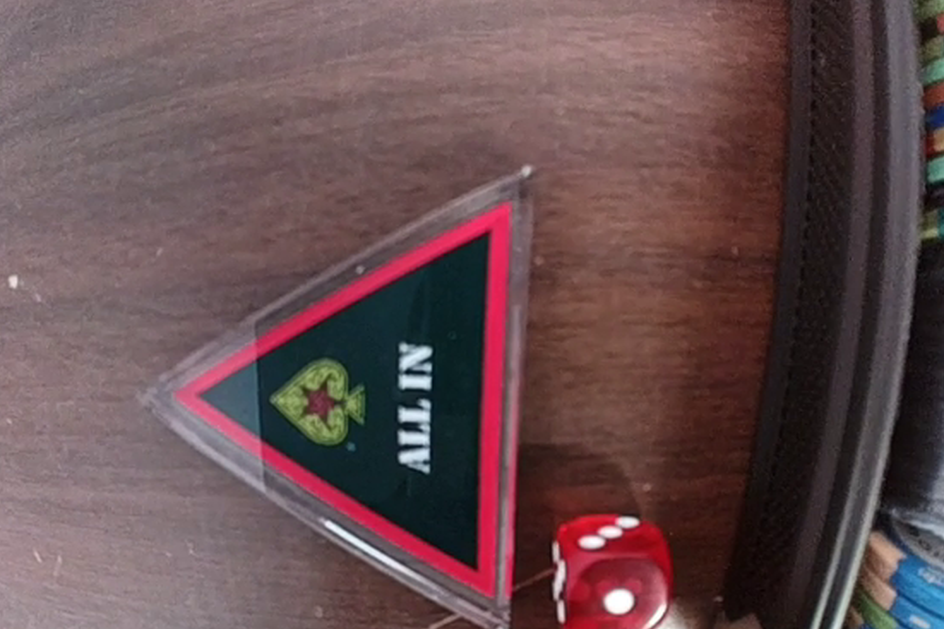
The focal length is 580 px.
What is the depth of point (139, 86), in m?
0.076
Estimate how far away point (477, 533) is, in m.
0.087
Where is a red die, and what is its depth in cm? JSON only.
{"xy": [612, 585], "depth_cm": 7.8}
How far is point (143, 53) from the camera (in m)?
0.075
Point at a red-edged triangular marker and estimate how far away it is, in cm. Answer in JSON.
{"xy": [360, 398], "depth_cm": 8.3}
